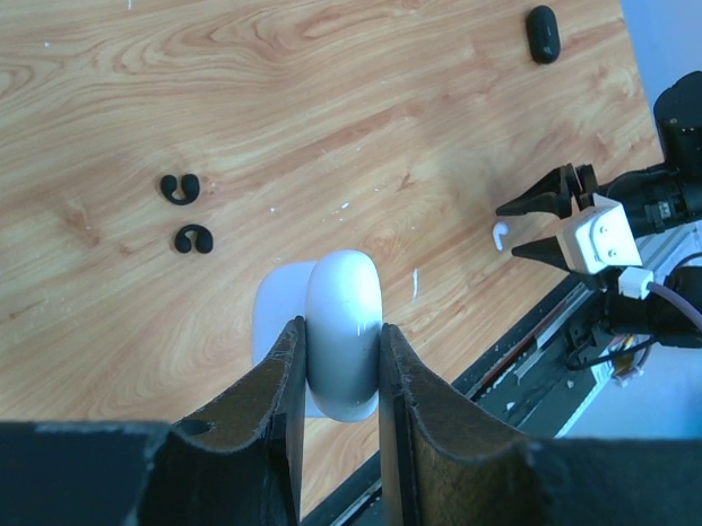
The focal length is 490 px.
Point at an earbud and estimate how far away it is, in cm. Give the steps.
Location: (202, 236)
Edge pixels: (174, 239), (211, 239)
Size in the image = 211 - 174 = 37 px
Physical size ~ 2.6 cm
Depth = focal length * physical size / size in the image = 490 * 2.6 / 37 = 34.4 cm
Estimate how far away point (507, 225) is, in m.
0.554
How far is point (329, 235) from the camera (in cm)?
42.5
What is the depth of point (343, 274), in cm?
14.3
